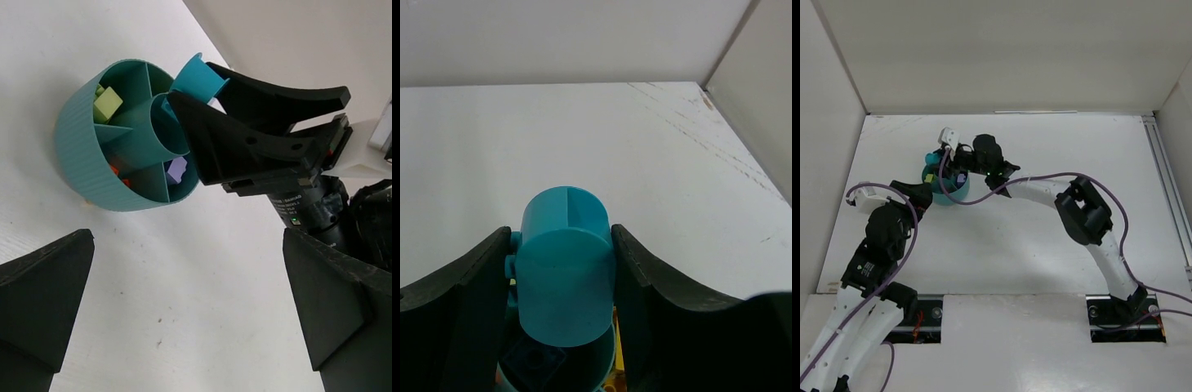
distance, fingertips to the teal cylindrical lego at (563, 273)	28 mm
